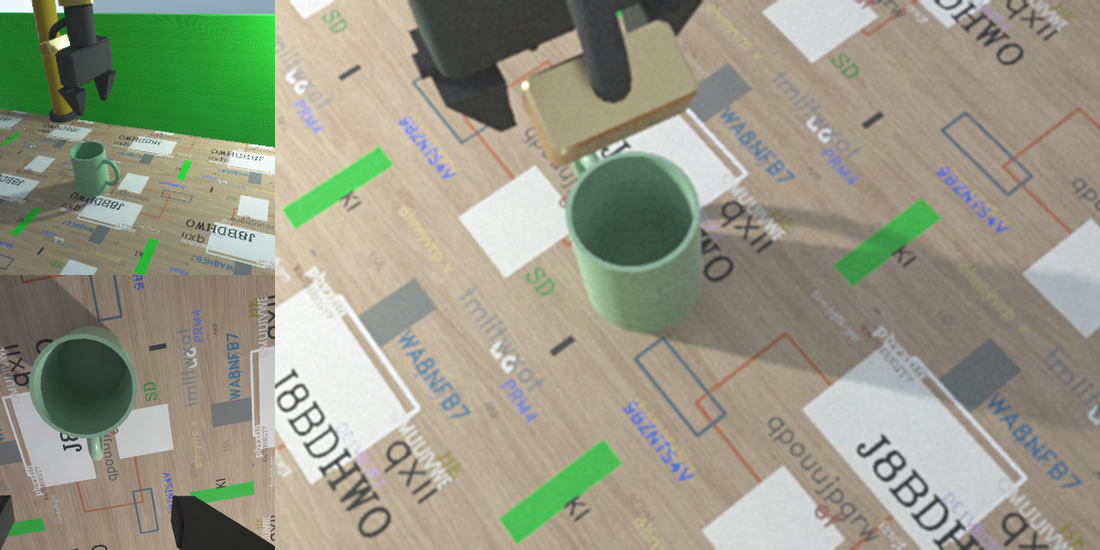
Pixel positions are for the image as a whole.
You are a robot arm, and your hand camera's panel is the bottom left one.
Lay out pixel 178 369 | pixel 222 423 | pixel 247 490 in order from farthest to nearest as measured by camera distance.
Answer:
pixel 247 490 > pixel 222 423 > pixel 178 369

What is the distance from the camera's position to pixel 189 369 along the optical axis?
0.298m

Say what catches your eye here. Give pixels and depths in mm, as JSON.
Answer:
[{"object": "mug", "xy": [84, 385], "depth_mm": 290}]

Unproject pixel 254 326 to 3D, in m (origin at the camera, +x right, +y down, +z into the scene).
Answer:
(0.113, -0.083, 0.289)

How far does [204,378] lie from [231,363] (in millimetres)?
31

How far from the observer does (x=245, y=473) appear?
0.344m

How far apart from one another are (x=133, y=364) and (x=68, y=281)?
96 millimetres

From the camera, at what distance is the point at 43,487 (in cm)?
32.9

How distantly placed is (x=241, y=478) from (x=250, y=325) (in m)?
0.170

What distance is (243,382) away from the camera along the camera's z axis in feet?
1.008

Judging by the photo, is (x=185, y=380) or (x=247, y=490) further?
(x=247, y=490)

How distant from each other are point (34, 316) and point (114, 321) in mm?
75

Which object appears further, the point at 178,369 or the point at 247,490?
the point at 247,490

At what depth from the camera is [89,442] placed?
0.224 metres

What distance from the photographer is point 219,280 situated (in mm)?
273

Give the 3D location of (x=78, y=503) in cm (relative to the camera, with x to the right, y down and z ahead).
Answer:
(-6.9, 10.6, 34.0)

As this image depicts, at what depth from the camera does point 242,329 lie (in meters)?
0.289

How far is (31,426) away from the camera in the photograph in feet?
0.996
